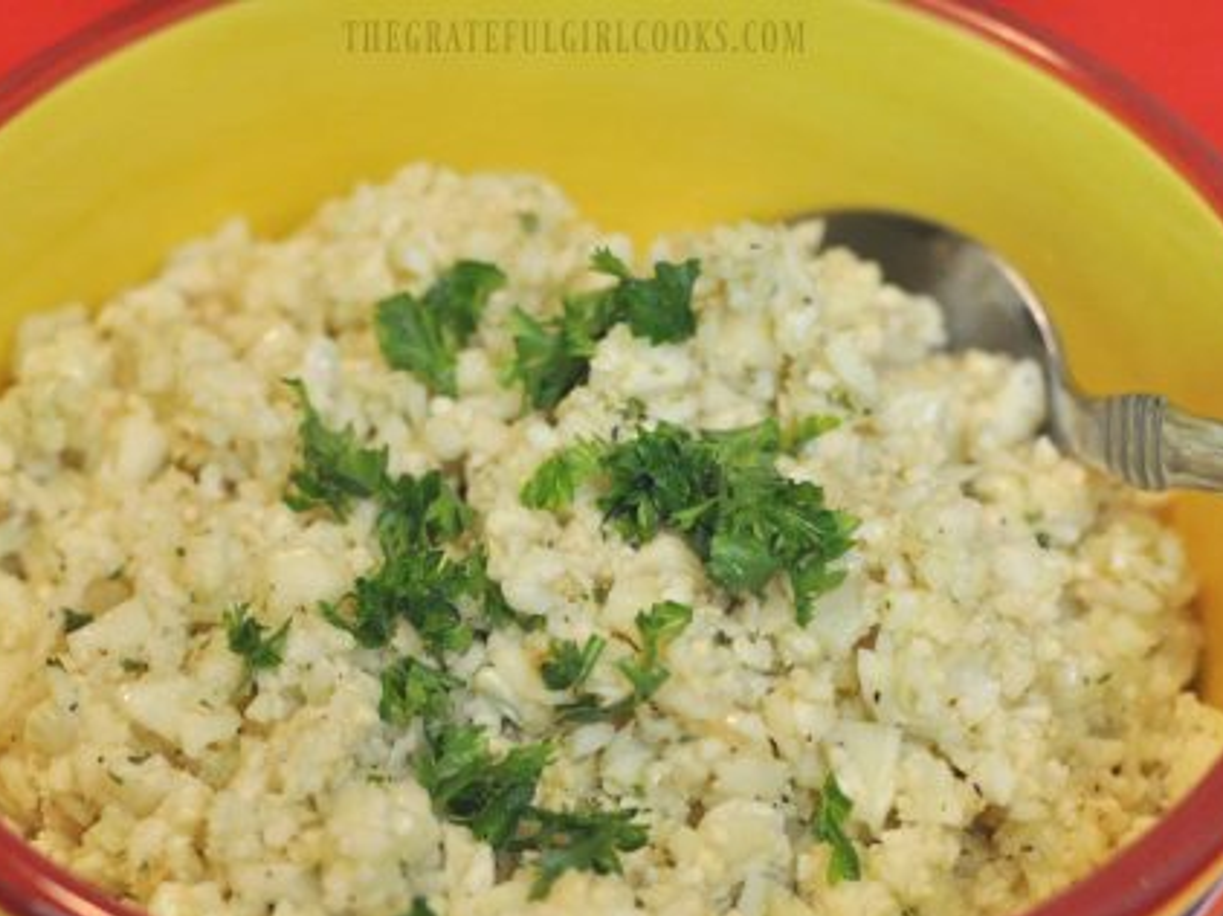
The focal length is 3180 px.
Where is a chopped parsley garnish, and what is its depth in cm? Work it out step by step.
Pixel: (723, 505)
Opposite edges: (566, 450), (844, 552)
Span in pixels = sqrt((844 - 566)^2 + (552 - 450)^2) = 296 px
Physical span ≈ 2.9 cm
Distance = focal length * physical span / span in pixels = 3180 * 2.9 / 296 = 31.2 cm
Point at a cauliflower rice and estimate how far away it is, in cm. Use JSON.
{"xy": [749, 711], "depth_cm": 30.4}
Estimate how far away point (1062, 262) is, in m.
0.348
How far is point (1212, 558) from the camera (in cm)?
32.4
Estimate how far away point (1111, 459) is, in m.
0.326
